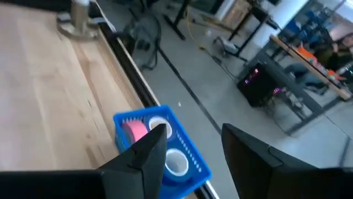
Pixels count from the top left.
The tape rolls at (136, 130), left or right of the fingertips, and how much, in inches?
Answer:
left by 3.0 inches
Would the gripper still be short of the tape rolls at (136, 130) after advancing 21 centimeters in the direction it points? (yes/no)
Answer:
no
